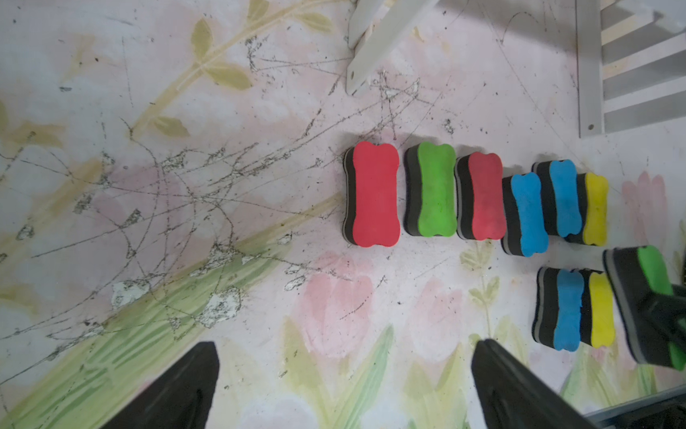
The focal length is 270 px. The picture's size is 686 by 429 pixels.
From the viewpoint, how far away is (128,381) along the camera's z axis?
0.16 metres

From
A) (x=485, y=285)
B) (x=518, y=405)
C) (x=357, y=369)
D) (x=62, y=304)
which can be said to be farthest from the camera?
(x=485, y=285)

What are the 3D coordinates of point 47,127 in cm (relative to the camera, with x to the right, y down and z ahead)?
(-16.6, -4.6, 15.1)

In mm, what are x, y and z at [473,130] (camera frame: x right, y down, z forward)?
(124, -75, 254)

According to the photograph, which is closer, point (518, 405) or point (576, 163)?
point (518, 405)

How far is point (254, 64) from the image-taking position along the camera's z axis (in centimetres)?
18.8

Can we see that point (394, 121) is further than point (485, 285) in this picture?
No

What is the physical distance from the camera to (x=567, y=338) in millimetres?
264

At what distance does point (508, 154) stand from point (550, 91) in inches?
3.83

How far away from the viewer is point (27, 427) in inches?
5.86

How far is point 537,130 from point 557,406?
29.6 centimetres

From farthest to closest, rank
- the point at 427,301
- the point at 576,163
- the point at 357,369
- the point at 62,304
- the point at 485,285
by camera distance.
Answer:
the point at 576,163
the point at 485,285
the point at 427,301
the point at 357,369
the point at 62,304

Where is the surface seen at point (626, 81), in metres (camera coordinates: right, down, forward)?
(0.294, -0.129, 0.272)

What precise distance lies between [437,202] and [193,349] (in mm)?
182

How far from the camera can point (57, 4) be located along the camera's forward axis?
15.3cm

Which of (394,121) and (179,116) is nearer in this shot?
(179,116)

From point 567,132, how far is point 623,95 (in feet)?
0.18

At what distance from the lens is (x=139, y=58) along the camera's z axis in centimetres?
16.6

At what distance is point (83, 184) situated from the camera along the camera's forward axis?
0.16 m

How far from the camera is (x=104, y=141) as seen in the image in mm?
160

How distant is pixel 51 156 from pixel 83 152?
0.01m

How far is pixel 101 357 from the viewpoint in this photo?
15.9cm

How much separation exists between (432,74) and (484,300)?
0.20m
